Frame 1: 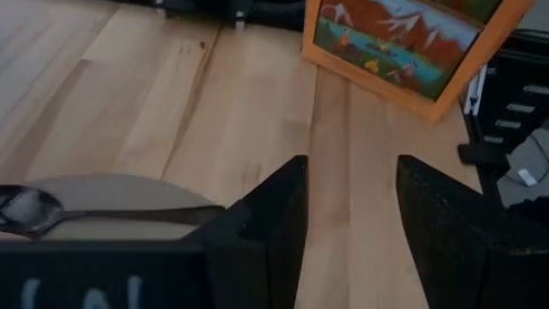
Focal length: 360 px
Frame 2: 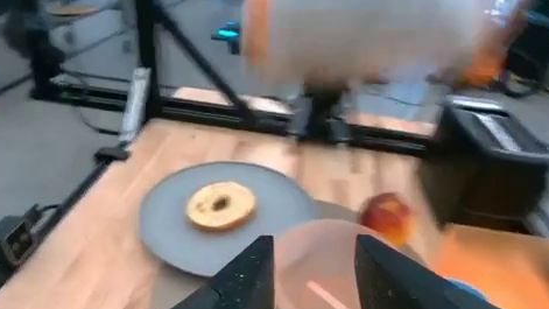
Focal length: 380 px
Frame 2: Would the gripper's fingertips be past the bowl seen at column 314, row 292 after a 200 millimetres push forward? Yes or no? no
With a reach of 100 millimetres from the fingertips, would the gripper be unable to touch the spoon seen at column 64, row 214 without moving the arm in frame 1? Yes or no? yes
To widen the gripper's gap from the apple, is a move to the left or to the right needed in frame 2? left
